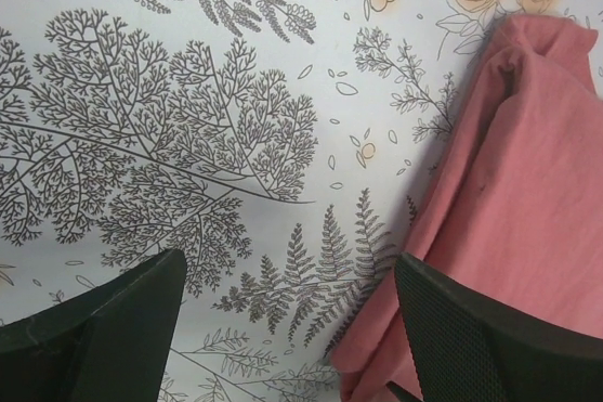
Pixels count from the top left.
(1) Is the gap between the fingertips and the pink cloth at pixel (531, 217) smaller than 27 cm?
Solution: yep
